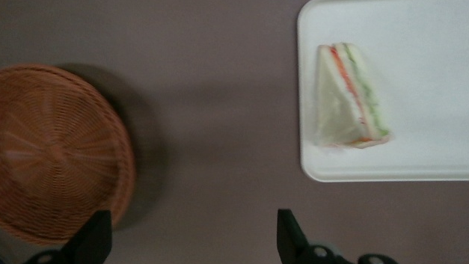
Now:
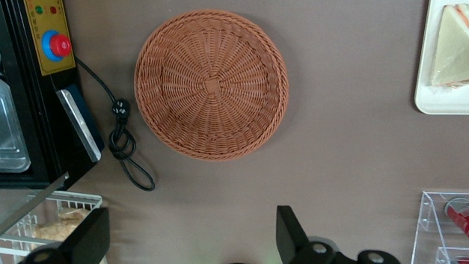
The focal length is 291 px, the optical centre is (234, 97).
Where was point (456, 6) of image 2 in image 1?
[332, 46]
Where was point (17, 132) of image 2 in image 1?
out of view
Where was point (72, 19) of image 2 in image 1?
out of view
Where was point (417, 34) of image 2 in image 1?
[293, 82]
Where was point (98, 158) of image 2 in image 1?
out of view
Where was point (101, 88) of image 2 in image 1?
out of view
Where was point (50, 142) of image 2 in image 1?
out of view
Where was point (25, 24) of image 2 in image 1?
out of view
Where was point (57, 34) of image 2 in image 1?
out of view
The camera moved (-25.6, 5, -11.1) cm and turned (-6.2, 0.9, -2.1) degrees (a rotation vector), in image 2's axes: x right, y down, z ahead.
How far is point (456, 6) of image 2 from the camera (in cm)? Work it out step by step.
Match in image 1: (332, 46)
Lens distortion: small
Corrected for the turn = (332, 46) rotated by (6.2, -0.9, 2.1) degrees = (332, 17)
Parallax in x = 332 - 456 = -124 px
Pixels from centre = 332 - 234 = 98 px
Depth = (focal length * move right - pixels from centre * move ahead) / parallax = (291 * (-25.6) - 98 * (-11.1)) / (-124) = (-7449.6 - (-1087.8)) / (-124) = -6361.8 / (-124) = 51.3 cm
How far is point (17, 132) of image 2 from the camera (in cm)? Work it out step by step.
Match in image 1: out of view, so can't triangulate
Estimated depth ~ 53.6 cm
